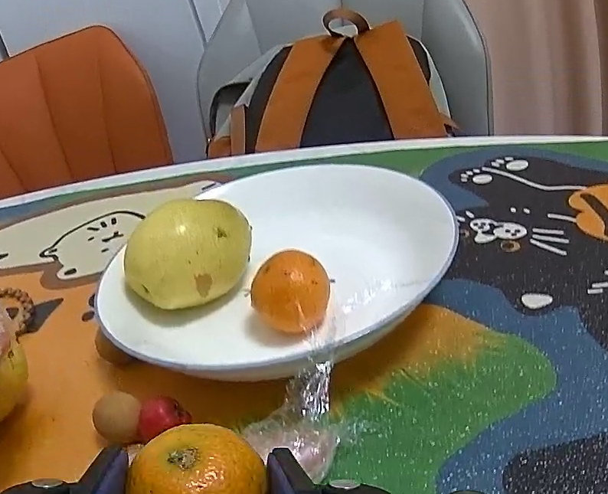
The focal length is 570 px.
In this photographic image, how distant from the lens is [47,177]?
3.679 ft

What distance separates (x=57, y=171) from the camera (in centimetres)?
112.8

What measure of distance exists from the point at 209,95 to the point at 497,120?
0.933 m

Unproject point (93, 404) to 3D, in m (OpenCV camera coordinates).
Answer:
(-0.114, 0.085, 0.288)

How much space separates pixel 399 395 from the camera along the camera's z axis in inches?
10.05

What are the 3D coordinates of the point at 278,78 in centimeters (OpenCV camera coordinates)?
(-3.1, -24.5, 80.6)

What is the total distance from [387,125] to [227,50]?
333 mm

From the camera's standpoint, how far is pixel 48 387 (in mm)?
309

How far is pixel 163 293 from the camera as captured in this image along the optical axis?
0.311 metres

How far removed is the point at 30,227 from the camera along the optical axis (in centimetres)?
55.1

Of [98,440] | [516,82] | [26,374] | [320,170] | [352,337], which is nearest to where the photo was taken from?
[352,337]

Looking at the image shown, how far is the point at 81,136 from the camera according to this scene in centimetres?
111.2

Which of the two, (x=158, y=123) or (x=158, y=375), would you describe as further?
(x=158, y=123)

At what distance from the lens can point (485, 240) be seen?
0.354 m

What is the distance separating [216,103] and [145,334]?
0.648 m

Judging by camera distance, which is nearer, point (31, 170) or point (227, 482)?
point (227, 482)

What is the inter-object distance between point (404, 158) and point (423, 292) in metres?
0.262

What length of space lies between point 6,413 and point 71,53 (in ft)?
3.284

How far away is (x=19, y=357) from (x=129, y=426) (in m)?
0.085

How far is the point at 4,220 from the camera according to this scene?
592mm

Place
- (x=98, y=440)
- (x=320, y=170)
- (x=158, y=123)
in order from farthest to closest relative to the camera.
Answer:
(x=158, y=123), (x=320, y=170), (x=98, y=440)

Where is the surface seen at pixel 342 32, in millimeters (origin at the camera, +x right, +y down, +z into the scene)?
(64, -311, 790)

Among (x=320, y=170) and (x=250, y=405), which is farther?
(x=320, y=170)
